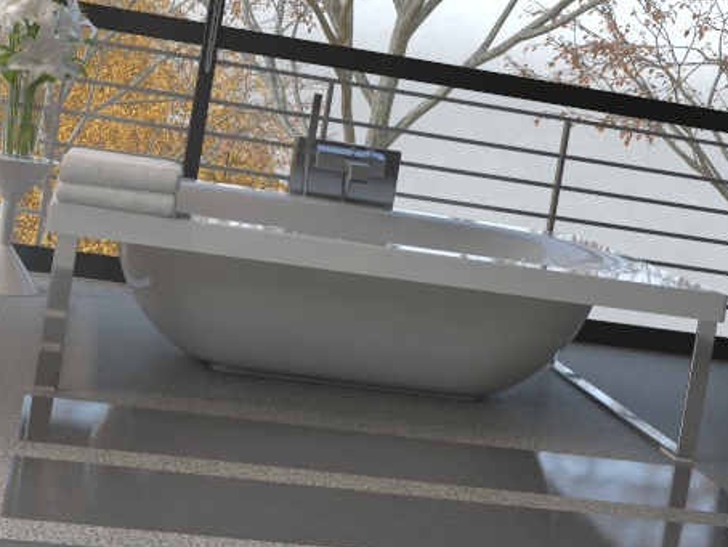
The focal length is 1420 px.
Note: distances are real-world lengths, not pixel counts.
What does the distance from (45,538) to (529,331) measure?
77.5 inches

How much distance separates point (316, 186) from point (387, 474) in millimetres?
1908

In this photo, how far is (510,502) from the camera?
350 cm

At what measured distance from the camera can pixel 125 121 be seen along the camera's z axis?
349 inches

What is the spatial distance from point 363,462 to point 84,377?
91cm

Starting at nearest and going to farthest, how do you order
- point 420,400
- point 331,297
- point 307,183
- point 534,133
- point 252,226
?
point 252,226, point 331,297, point 420,400, point 307,183, point 534,133

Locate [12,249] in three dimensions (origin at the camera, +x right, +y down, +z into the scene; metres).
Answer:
(-1.27, -0.09, 5.20)

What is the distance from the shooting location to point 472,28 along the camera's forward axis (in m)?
7.54

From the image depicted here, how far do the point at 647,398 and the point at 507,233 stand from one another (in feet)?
2.52

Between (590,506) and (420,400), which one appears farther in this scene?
(420,400)

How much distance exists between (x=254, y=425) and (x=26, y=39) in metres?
1.87

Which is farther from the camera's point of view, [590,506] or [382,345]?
[382,345]

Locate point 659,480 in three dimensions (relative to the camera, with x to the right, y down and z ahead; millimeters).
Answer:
(813, 565, 3952)

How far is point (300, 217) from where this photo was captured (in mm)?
5046

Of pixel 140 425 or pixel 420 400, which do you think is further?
pixel 420 400

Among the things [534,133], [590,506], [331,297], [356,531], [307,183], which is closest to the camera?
[356,531]

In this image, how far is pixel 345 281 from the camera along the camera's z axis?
13.7ft

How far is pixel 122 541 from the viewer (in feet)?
9.19

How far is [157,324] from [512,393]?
123cm

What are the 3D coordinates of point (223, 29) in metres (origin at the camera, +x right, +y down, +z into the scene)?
(-0.56, -0.98, 5.66)

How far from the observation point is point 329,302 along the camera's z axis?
165 inches

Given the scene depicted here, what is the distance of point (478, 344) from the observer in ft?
14.2

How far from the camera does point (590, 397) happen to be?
16.3 feet
